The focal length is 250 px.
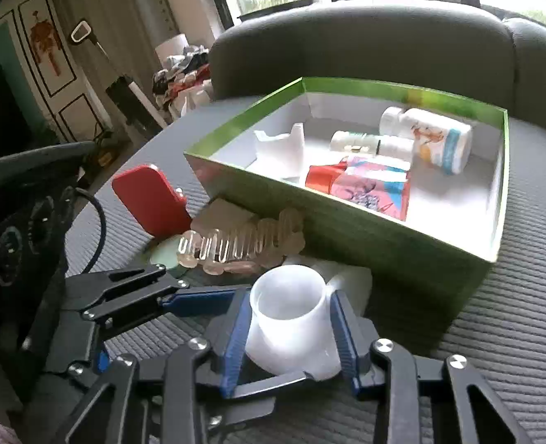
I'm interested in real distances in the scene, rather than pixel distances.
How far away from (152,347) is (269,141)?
21.8 cm

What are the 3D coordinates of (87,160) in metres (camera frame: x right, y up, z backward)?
(-1.706, 0.583, -1.813)

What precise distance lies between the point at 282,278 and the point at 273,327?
0.030 m

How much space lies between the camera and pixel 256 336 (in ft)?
0.394

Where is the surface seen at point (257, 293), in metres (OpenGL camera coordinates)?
(-0.008, -0.036, -0.123)

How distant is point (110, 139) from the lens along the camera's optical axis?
1981 mm

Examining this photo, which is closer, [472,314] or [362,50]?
[472,314]

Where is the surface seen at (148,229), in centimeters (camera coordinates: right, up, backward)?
(-14.5, -0.7, -26.8)

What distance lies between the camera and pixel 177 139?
1.554ft

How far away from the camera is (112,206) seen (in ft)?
1.227

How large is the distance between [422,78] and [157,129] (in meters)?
1.381

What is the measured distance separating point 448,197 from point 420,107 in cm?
11.5

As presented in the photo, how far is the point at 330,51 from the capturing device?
43.7cm

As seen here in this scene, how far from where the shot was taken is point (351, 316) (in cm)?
9.1

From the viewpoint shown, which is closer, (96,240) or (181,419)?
(181,419)

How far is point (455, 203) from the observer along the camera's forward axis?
7.20 inches

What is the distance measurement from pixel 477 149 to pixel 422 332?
218 mm

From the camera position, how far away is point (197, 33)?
1.097m

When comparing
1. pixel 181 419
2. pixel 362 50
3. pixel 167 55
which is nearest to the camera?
pixel 181 419

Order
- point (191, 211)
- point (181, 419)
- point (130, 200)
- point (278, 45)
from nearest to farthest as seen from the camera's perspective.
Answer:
point (181, 419), point (130, 200), point (191, 211), point (278, 45)

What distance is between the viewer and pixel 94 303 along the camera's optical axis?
4.44 inches

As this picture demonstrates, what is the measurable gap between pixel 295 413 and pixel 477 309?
0.135 m

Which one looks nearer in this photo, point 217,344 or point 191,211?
point 217,344
